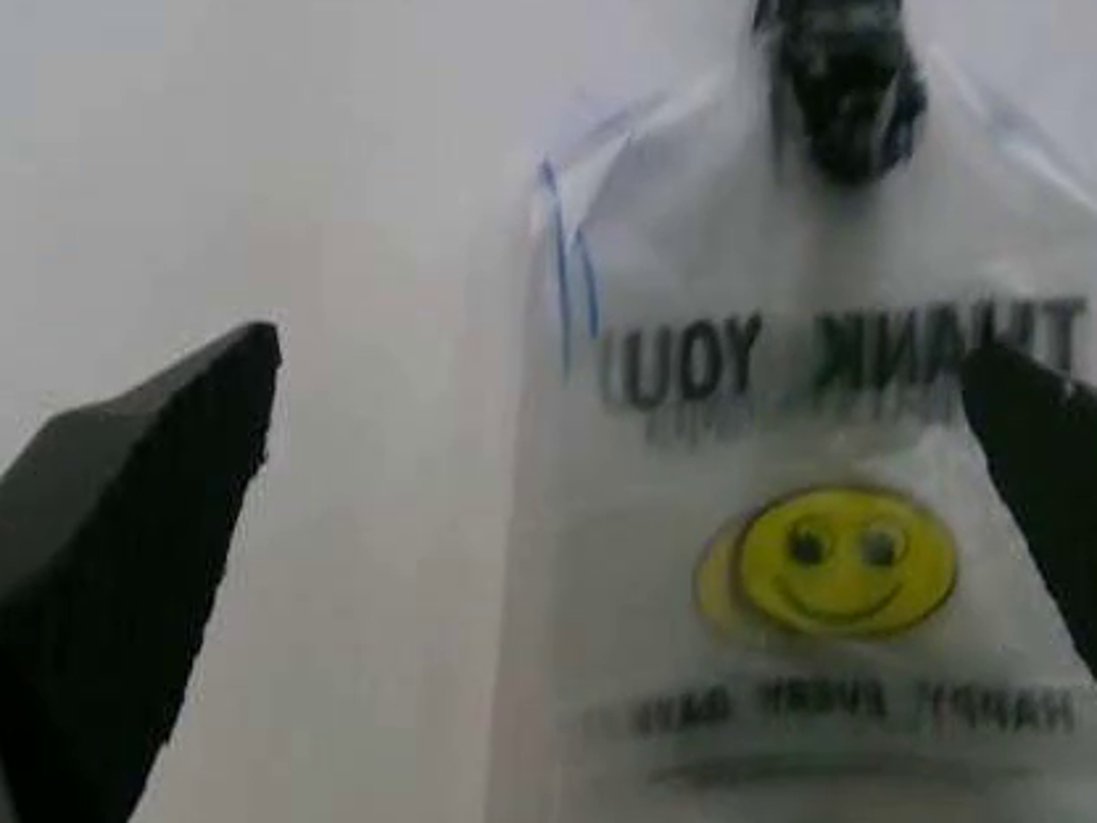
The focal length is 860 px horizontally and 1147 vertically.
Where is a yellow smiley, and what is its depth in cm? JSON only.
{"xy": [834, 560], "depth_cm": 44.3}
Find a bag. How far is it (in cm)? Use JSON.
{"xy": [797, 692], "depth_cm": 44.9}
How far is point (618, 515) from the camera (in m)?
0.405
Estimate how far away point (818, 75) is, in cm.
40.8
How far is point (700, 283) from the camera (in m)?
0.413
